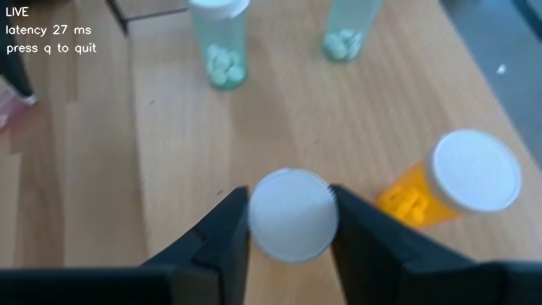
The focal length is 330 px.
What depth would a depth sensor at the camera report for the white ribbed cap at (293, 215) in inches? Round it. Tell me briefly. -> That's 4 inches.
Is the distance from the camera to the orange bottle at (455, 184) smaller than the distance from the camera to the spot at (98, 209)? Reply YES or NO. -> YES
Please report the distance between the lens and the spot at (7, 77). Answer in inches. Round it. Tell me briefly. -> 6 inches from the camera.
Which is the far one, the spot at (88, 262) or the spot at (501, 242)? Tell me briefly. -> That's the spot at (88, 262).
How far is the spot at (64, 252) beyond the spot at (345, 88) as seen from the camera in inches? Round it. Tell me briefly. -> Estimated 4 inches.
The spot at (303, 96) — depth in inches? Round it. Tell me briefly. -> I'd estimate 7 inches.
